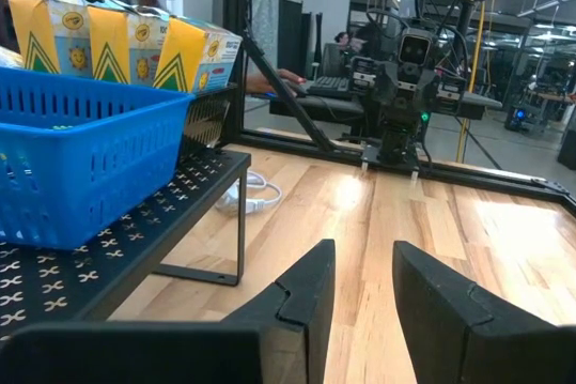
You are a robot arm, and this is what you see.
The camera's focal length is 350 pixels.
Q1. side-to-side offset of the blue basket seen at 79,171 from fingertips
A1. The side-to-side move that centers the gripper on the blue basket seen at 79,171 is 11.0 cm left.

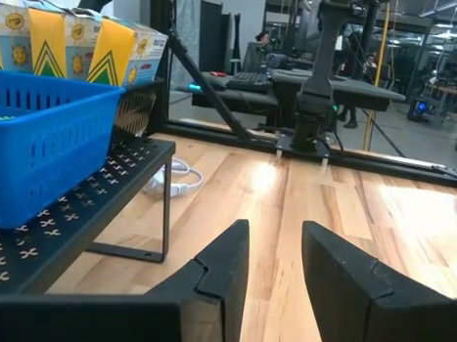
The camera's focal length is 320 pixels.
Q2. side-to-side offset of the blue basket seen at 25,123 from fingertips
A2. The side-to-side move that centers the gripper on the blue basket seen at 25,123 is 10.2 cm left.

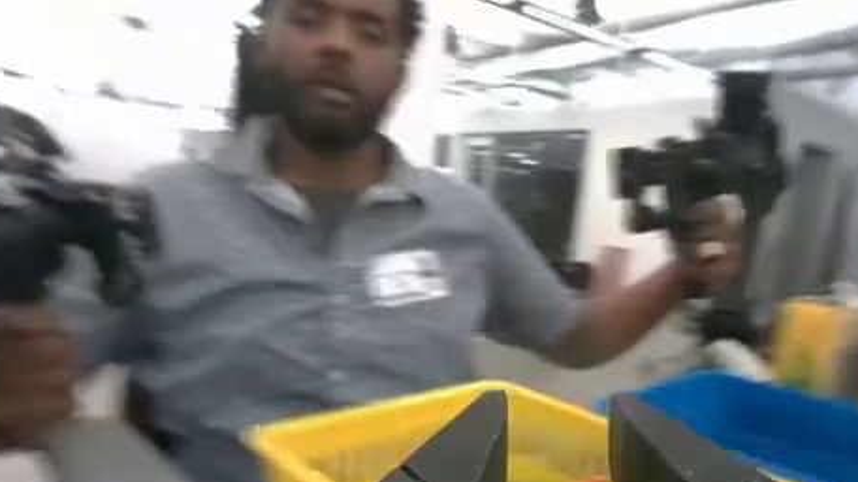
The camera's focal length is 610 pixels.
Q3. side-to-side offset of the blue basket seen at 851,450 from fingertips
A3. The side-to-side move that centers the gripper on the blue basket seen at 851,450 is 14.5 cm right.

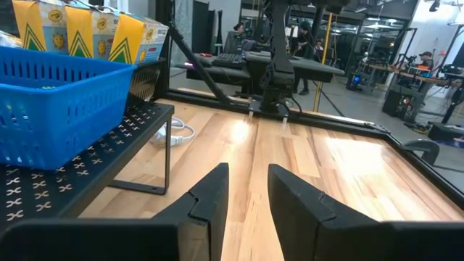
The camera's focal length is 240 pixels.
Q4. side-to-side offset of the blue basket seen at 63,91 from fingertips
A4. The side-to-side move that centers the gripper on the blue basket seen at 63,91 is 10.2 cm left.

